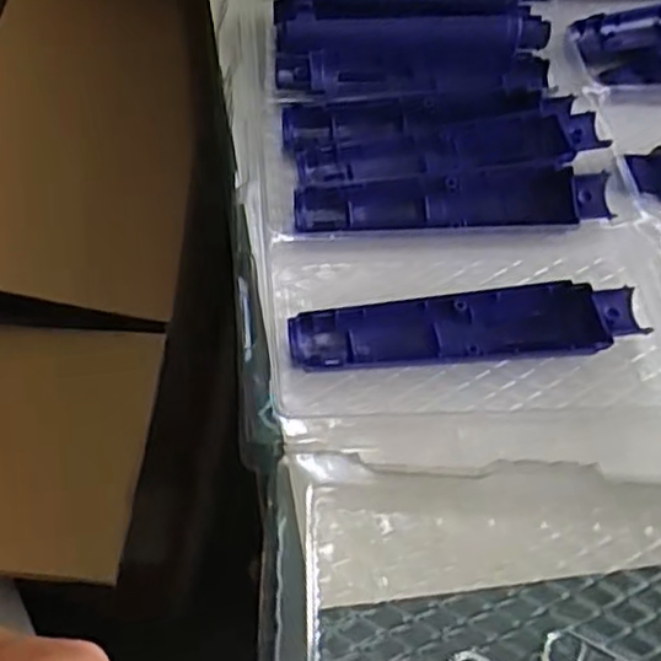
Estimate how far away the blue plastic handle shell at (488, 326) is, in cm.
39.3
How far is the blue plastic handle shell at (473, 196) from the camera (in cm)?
43.1
